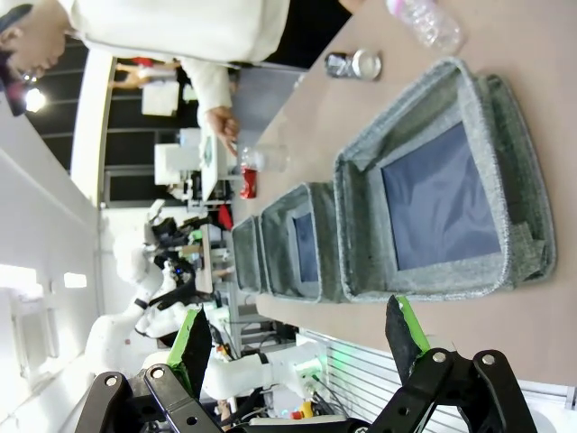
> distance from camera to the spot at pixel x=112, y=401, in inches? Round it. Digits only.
3
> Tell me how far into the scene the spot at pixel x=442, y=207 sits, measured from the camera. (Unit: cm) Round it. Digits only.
38
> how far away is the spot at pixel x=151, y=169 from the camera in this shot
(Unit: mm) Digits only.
5765
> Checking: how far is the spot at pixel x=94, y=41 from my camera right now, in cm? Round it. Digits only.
60
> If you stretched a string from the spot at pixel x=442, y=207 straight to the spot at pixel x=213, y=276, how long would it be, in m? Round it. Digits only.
2.33
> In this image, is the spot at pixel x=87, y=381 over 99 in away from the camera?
Yep.
